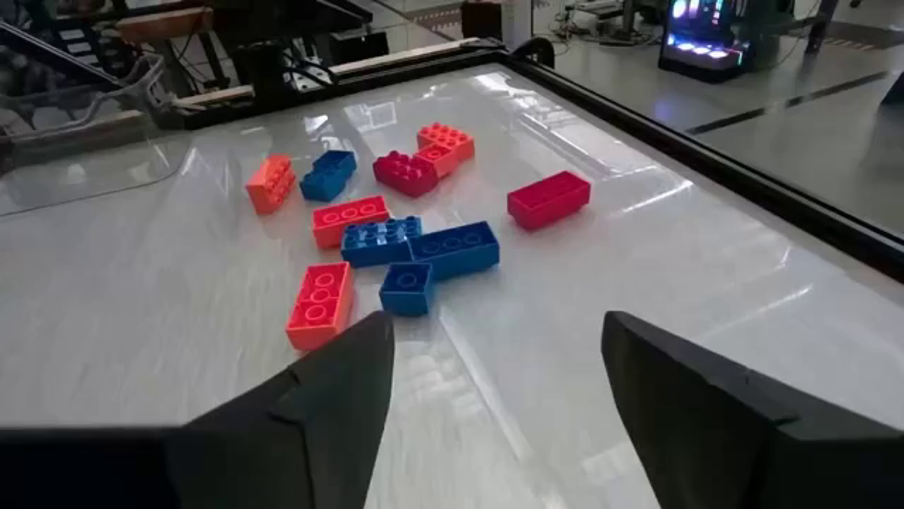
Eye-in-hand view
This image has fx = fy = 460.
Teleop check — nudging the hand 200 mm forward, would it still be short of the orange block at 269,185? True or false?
true
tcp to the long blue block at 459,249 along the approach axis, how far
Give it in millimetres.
about 225 mm
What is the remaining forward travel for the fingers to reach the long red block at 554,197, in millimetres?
about 279 mm
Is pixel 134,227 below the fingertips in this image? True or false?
false
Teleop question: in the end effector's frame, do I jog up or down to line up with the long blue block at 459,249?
down
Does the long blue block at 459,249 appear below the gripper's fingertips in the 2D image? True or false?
false
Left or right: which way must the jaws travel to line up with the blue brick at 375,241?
left
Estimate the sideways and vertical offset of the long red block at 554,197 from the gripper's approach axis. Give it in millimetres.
right by 74 mm; down by 32 mm
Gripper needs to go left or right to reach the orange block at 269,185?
left
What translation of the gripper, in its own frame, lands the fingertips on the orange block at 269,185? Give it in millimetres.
left by 186 mm; down by 36 mm; forward by 342 mm
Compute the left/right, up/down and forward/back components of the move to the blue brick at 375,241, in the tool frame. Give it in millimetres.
left by 70 mm; down by 59 mm; forward by 246 mm
